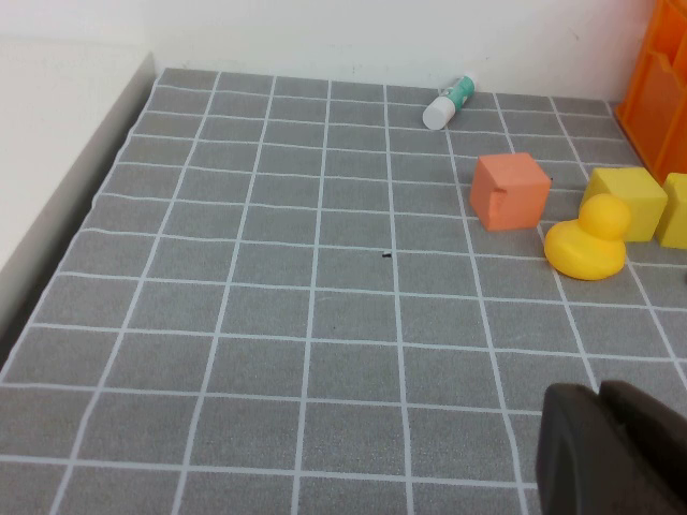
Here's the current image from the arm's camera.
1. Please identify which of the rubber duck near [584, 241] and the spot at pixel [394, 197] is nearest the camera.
the rubber duck near [584, 241]
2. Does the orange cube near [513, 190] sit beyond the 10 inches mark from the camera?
yes
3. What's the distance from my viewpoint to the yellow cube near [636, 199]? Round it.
~17 inches
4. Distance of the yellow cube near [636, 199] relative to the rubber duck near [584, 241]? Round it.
~2 inches
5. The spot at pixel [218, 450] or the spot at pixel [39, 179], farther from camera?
the spot at pixel [39, 179]
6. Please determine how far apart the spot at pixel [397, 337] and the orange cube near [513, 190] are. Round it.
~6 inches
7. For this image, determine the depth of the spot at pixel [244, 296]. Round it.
~16 inches
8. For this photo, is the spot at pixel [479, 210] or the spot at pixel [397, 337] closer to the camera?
the spot at pixel [397, 337]
